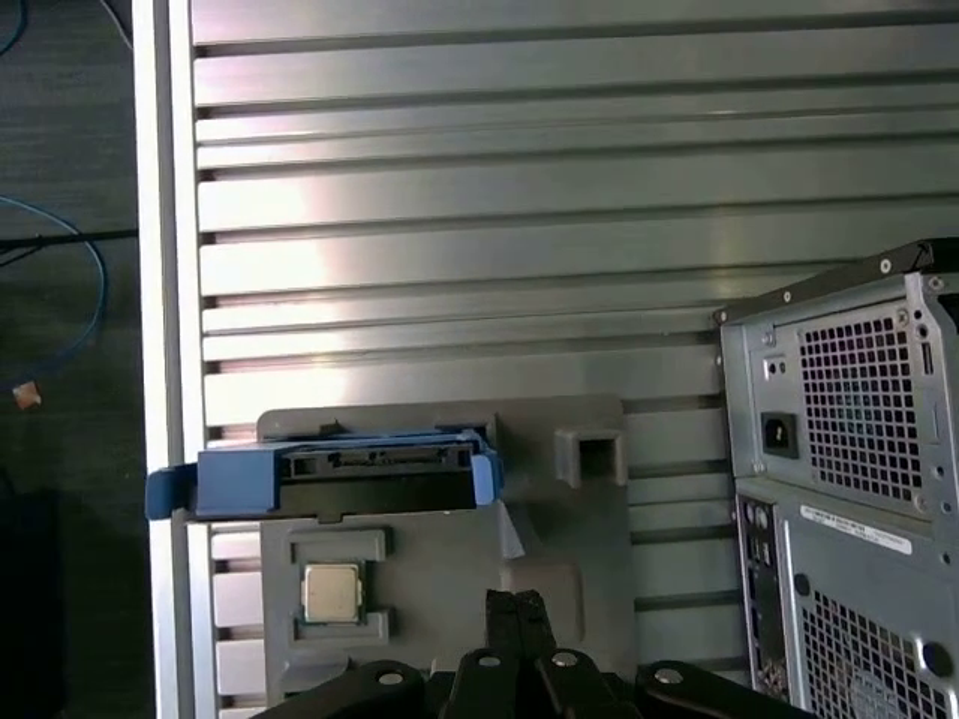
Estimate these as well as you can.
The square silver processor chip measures 3.2 cm across.
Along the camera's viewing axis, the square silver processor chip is 33.0 cm out.
